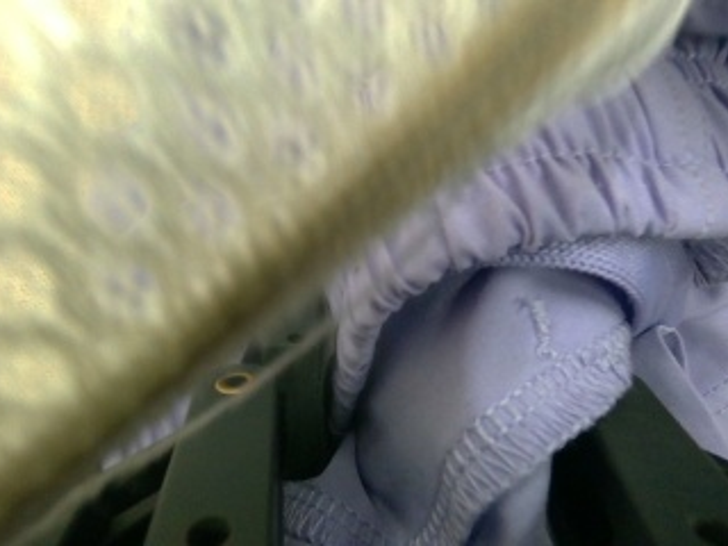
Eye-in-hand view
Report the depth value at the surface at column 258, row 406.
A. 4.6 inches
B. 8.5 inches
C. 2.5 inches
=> C. 2.5 inches
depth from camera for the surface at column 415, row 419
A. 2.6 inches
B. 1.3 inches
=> A. 2.6 inches
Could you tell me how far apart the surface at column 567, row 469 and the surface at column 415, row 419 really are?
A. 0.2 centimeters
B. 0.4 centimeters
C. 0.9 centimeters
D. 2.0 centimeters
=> D. 2.0 centimeters
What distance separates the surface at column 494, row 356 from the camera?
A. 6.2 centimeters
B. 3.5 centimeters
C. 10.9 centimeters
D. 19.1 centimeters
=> A. 6.2 centimeters
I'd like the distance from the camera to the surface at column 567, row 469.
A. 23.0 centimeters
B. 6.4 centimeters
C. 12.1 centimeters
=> B. 6.4 centimeters
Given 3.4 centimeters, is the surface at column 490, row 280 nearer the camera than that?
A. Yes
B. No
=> B. No
